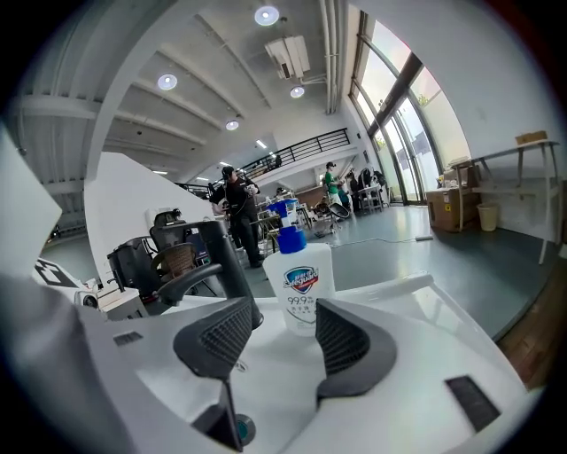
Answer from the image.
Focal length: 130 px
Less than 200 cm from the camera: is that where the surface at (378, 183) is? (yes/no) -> no
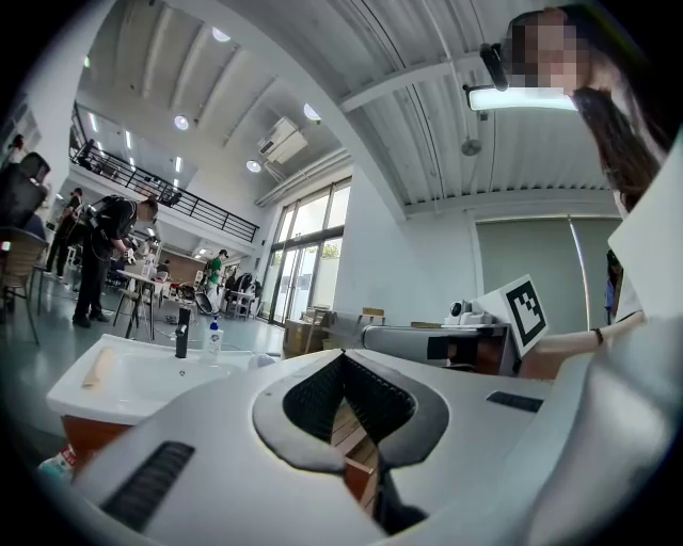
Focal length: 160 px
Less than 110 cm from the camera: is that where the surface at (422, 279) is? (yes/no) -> no
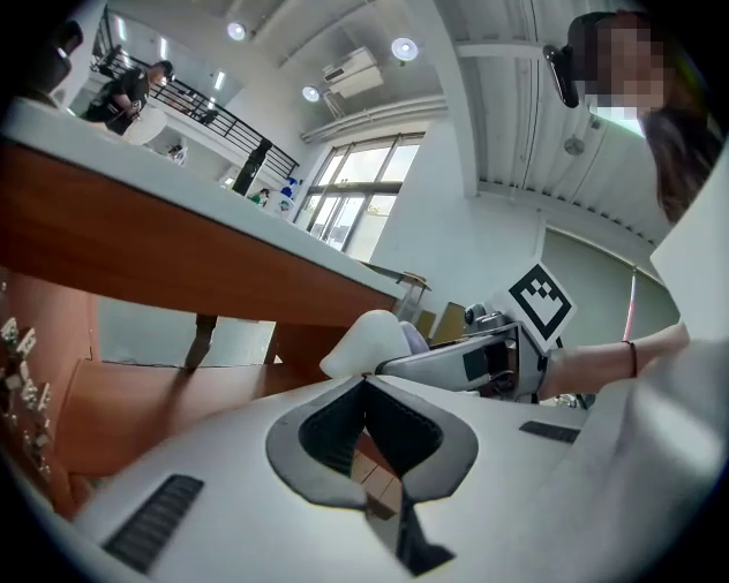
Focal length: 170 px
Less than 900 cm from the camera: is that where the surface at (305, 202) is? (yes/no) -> yes
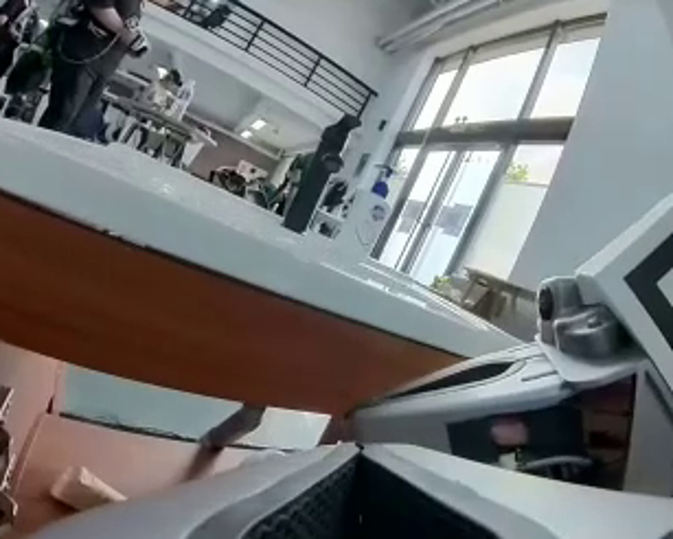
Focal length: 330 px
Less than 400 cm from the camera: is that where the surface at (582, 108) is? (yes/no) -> yes
